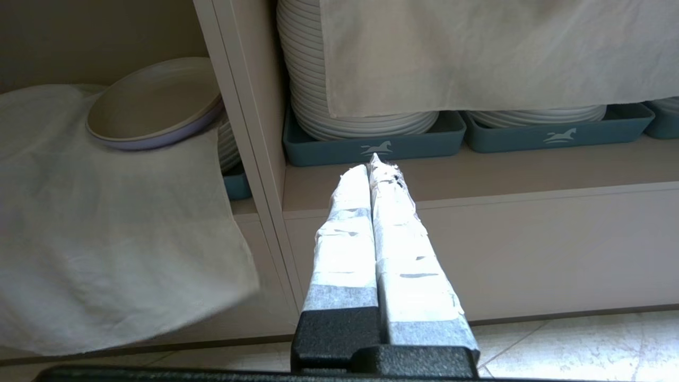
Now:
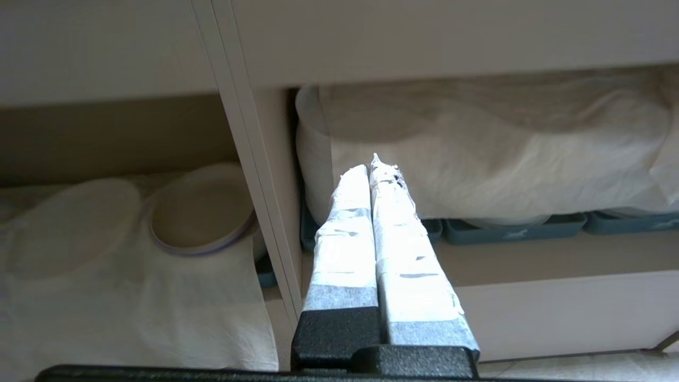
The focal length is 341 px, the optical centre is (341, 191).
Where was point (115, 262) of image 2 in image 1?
[36, 164]
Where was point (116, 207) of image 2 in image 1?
[48, 107]
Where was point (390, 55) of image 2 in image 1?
out of view
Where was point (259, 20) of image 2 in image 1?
out of view
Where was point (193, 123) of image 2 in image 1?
[154, 17]
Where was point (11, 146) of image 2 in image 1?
out of view
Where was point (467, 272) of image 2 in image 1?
[500, 180]
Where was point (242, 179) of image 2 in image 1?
[210, 72]
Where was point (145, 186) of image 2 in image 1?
[91, 89]
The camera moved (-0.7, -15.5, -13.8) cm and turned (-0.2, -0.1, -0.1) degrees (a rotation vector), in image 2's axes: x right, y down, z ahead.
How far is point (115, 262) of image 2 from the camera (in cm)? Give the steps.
Match in image 1: (36, 164)
Lens distortion: small
With the camera's turn undone = (36, 164) rotated by (0.2, 0.1, 0.1) degrees = (37, 162)
Parallax in y = 162 - 262 = -100 px
Pixels from centre = 162 - 191 = -29 px
Depth = (focal length * move down - pixels from centre * move ahead) / parallax = (341 * (-15.5) - (-29) * (-13.8)) / (-100) = (-5285.5 - 400.2) / (-100) = -5685.7 / (-100) = 56.9 cm
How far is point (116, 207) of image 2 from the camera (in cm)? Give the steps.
Match in image 1: (48, 107)
Lens distortion: small
With the camera's turn undone = (48, 107) rotated by (0.2, 0.1, 0.1) degrees = (49, 105)
Parallax in y = 105 - 207 = -102 px
Pixels from centre = 105 - 191 = -86 px
Depth = (focal length * move down - pixels from centre * move ahead) / parallax = (341 * (-15.5) - (-86) * (-13.8)) / (-102) = (-5285.5 - 1186.8) / (-102) = -6472.3 / (-102) = 63.5 cm
